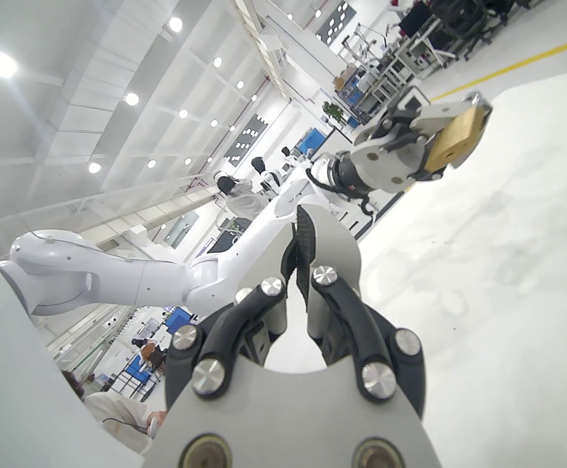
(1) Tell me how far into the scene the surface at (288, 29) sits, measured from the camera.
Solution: The camera is 450.6 centimetres from the surface at (288, 29).
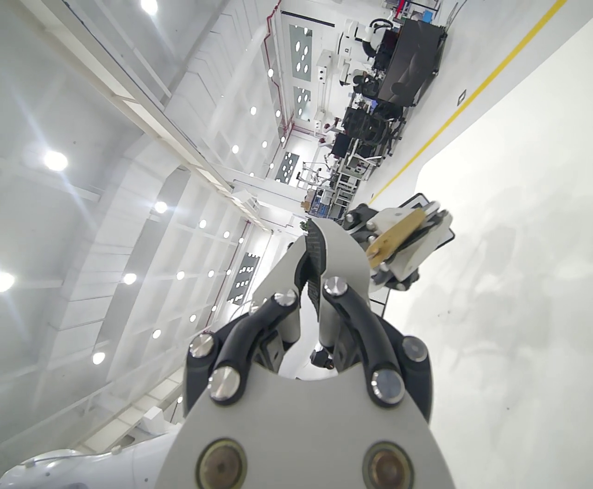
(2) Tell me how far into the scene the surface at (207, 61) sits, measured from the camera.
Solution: The camera is 367.5 centimetres from the surface at (207, 61).
